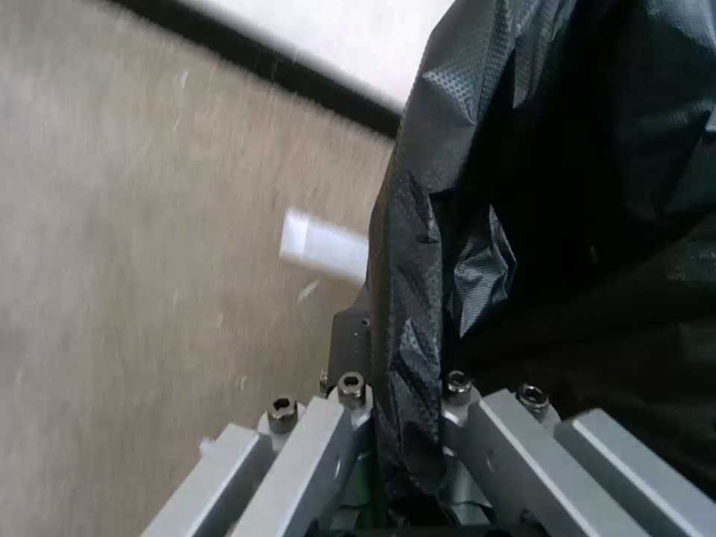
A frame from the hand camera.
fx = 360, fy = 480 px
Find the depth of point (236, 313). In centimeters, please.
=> 40.1cm from the camera.
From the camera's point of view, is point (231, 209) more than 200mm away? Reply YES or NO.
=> YES
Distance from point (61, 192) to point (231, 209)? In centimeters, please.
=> It comes to 16.9cm.
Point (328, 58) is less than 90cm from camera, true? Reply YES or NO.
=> YES
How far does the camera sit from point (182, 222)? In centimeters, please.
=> Roughly 41.0cm.
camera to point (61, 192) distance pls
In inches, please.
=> Roughly 14.7in.
